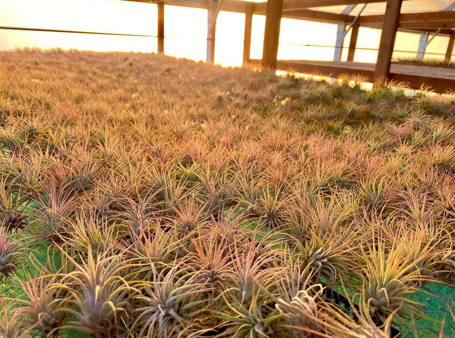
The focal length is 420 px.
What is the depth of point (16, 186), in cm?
198.9
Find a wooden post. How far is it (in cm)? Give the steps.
Position in the image: (248, 32)
Edge pixels: (243, 65), (250, 3)
Size in pixels = sqrt((250 - 243)^2 + (65 - 3)^2) = 62 px
Real size: about 69.2 cm
Distance = focal length * real size / size in pixels = 420 * 69.2 / 62 = 468.8 cm
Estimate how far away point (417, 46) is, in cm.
665.7
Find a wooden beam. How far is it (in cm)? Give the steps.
Position in the image: (318, 16)
Edge pixels: (283, 13), (353, 18)
Size in pixels = sqrt((353 - 283)^2 + (18 - 13)^2) = 70 px
Real size: about 81.3 cm
Distance = focal length * real size / size in pixels = 420 * 81.3 / 70 = 487.8 cm
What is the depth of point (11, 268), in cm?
171.3
